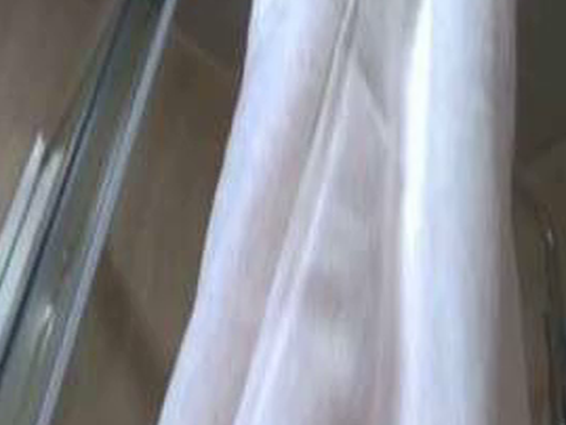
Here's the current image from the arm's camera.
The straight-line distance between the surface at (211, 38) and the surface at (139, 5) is 49 cm.
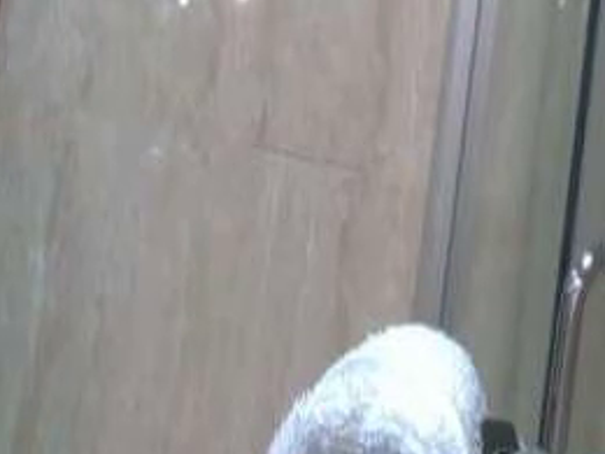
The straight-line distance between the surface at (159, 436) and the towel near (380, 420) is 72 cm.
